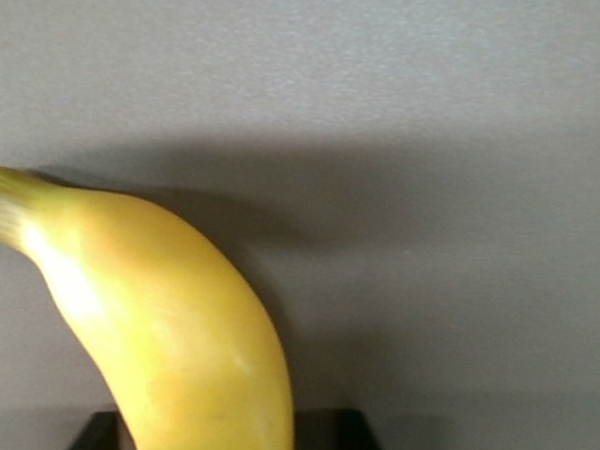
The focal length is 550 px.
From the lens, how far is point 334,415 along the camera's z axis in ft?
0.478

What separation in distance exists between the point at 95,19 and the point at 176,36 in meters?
0.020

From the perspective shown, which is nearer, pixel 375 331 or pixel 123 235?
pixel 123 235

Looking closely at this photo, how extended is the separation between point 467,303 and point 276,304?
4.7 cm

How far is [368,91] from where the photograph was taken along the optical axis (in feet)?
0.423

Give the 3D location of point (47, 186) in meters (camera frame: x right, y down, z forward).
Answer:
(-0.059, -0.009, 0.124)

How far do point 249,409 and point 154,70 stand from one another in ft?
0.265

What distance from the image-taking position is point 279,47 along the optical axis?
12.7cm

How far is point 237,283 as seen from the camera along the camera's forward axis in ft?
0.403

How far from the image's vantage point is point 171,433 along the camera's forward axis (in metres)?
0.114

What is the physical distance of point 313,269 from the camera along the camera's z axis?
0.138 meters

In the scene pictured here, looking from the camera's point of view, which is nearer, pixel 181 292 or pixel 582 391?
pixel 181 292

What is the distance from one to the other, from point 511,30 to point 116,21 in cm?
9.1

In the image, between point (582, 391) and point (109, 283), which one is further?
point (582, 391)

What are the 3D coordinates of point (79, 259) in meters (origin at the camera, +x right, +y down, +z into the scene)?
(-0.046, 0.007, 0.112)

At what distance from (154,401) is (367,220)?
64 millimetres

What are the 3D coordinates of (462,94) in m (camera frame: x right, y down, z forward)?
(0.037, -0.030, 0.129)

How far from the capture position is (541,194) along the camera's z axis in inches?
5.23

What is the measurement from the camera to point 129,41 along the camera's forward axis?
12.8 centimetres

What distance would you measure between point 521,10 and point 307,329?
0.294ft

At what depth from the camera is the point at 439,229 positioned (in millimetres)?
135
